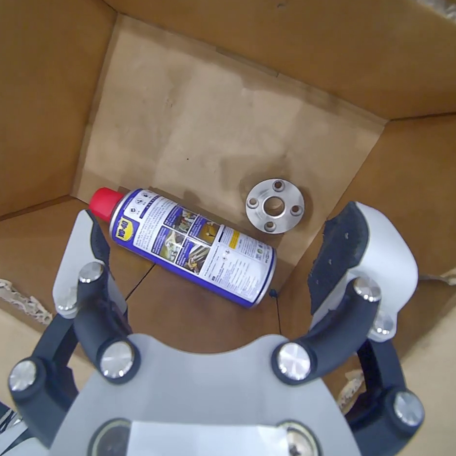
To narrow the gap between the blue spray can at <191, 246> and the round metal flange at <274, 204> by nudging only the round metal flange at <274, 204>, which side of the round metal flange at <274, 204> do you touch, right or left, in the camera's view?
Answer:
right
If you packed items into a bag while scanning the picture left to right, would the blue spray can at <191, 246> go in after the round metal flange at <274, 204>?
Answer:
no
